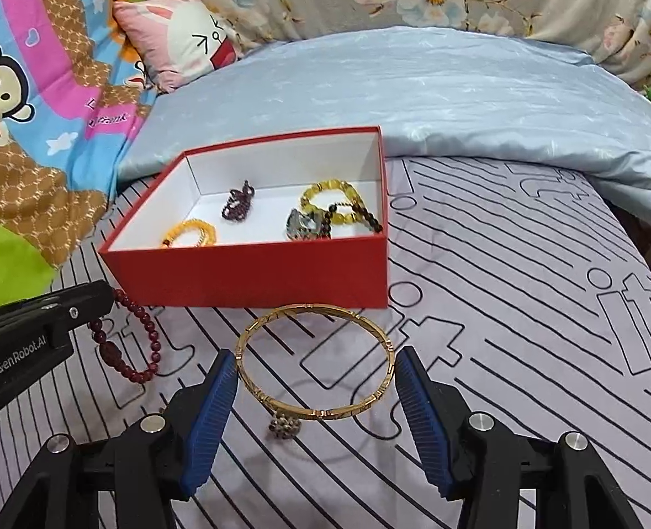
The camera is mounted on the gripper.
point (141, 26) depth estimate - 67.5 cm
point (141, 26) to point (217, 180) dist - 73.4 cm
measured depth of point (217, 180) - 38.6 cm
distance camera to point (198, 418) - 7.9 cm
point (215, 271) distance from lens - 23.0 cm
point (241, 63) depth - 88.5 cm
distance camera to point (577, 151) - 33.2 cm
